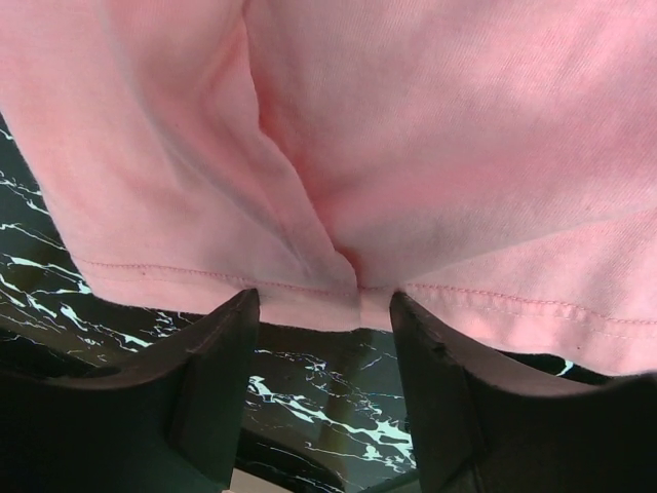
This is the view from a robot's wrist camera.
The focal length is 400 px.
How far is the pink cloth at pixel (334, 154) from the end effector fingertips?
59 mm
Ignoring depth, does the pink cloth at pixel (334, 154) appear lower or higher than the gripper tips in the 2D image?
higher
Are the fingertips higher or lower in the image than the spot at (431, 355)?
higher
